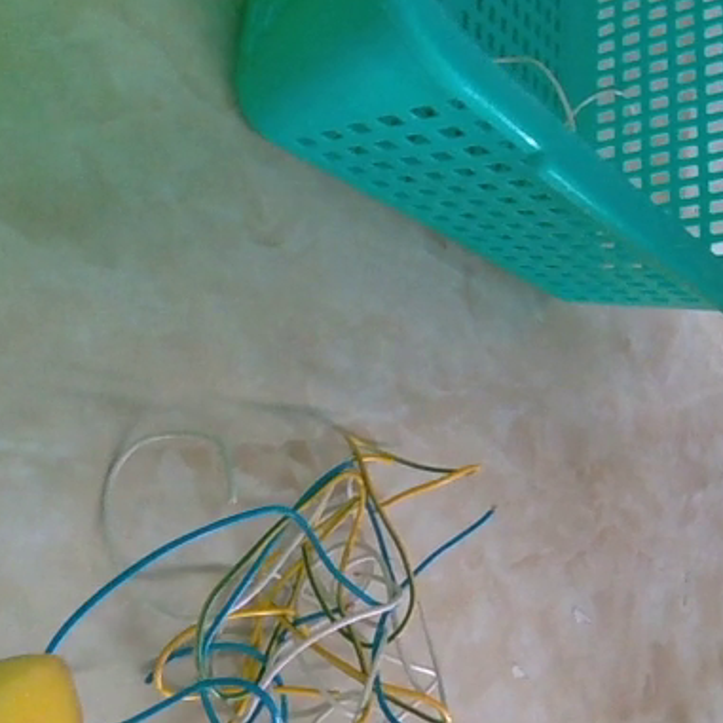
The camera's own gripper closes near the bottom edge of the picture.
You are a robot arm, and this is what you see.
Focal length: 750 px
Distance from the end of the fingers to the teal basket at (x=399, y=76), please. [cm] Format: JSON
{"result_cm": 14.9}
